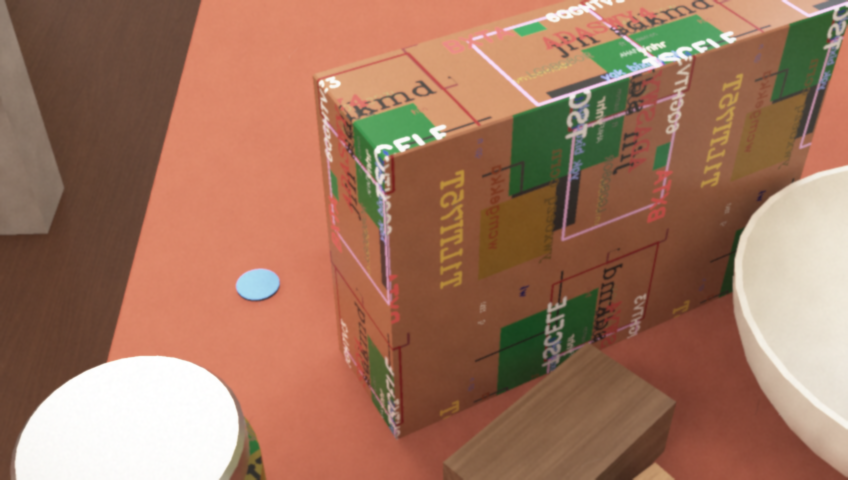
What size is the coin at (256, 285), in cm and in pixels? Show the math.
Actual size: about 2.3 cm
Edges: (236, 285), (279, 285)
Apparent size = 279 - 236 = 43 px
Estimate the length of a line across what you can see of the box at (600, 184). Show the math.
Actual size: about 23.2 cm
Edges: (331, 263), (817, 122)
Apparent size = sqrt((817 - 331)^2 + (263 - 122)^2) = 506 px
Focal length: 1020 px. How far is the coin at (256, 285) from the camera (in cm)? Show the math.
Distance from the camera = focal length * actual size / apparent size = 1020 * 2.3 / 43 = 54.6 cm
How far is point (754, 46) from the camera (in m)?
0.414
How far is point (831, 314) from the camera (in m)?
0.500
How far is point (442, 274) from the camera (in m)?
0.405
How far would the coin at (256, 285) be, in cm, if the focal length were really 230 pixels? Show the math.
Distance from the camera = focal length * actual size / apparent size = 230 * 2.3 / 43 = 12.3 cm
